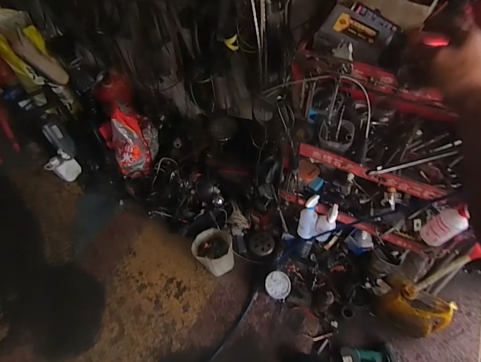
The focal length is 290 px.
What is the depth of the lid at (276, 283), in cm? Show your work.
Edges: (277, 270), (277, 300)
Actual size ≈ 14.2 cm
Size in pixels = 300 − 270 = 30 px
Depth = focal length × actual size ÷ size in pixels = 290 × 14.2 ÷ 30 = 137.3 cm
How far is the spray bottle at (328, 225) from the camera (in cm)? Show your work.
Edges: (333, 204), (324, 241)
Actual size ≈ 17.3 cm
Size in pixels = √((333 − 324)² + (241 − 204)²) = 38 px
Depth = focal length × actual size ÷ size in pixels = 290 × 17.3 ÷ 38 = 132.0 cm
